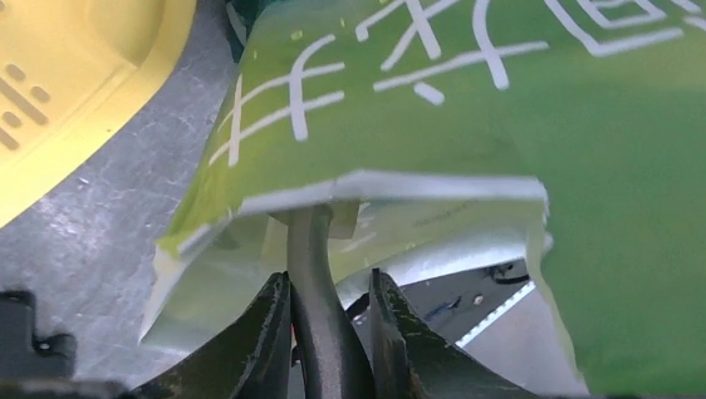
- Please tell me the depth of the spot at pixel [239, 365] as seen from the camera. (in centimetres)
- Somewhere near 8 centimetres.
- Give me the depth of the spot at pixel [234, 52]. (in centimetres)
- Around 30 centimetres.
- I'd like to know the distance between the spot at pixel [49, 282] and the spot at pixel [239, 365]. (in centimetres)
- Roughly 27 centimetres in a straight line.
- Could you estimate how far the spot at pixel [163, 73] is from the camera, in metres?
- The spot at pixel [163, 73] sits about 0.21 metres away.
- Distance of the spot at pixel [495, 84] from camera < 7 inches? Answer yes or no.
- Yes
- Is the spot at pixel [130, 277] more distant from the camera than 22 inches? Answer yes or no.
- No
